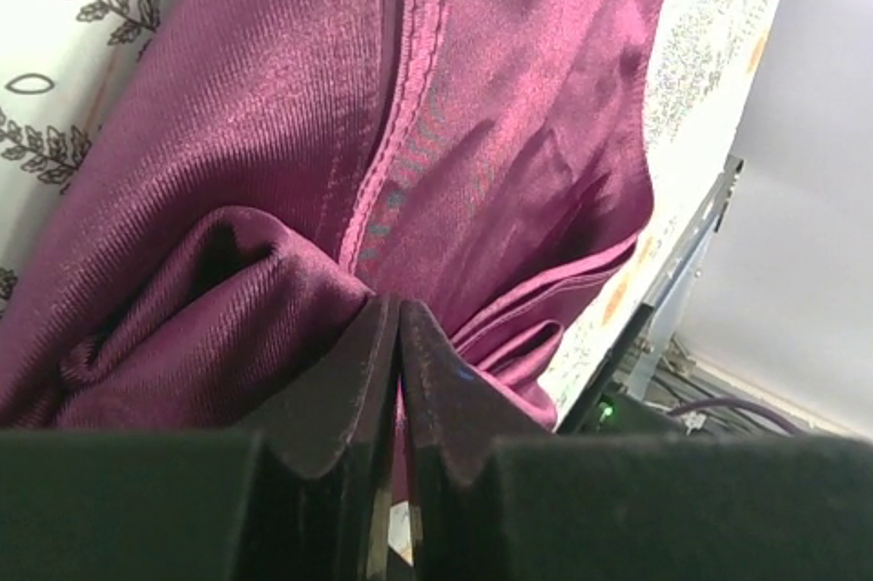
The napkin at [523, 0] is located 3.1 inches from the end effector's fingertips.
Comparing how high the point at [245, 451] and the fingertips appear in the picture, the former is lower.
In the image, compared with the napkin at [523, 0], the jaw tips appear lower.
